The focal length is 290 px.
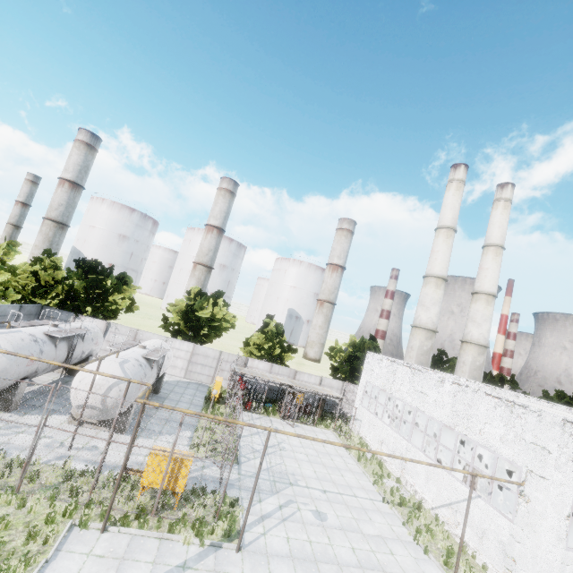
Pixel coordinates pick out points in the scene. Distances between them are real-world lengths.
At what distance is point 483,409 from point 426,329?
17.4 metres

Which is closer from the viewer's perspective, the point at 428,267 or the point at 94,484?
the point at 94,484

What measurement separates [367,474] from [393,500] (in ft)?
8.17

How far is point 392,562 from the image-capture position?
12.3 metres

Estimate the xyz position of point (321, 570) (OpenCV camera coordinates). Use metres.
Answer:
(1.35, 10.82, 10.91)

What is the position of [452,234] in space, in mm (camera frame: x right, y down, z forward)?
(19764, -6233, 34094)

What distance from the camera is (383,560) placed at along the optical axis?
12.3 metres

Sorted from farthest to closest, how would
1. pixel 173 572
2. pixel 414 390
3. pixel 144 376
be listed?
pixel 414 390 > pixel 144 376 > pixel 173 572

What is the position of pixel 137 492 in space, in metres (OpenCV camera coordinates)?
(-6.36, 8.81, 12.23)

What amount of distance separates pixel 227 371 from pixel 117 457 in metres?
17.0

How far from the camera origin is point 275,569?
10375 millimetres

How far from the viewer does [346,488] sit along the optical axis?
17359 mm

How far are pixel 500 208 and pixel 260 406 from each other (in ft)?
123

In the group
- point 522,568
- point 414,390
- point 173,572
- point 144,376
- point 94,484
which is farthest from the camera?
point 414,390

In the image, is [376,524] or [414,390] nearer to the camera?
[376,524]

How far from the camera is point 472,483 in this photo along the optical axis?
12.5 m

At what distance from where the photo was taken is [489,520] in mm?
13945

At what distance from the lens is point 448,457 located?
2309 centimetres

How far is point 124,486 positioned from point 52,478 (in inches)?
107

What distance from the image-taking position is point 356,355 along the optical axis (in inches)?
1428

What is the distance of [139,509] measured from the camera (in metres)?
11.4

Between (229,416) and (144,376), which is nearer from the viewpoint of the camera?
(144,376)

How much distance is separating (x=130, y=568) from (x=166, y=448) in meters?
3.83
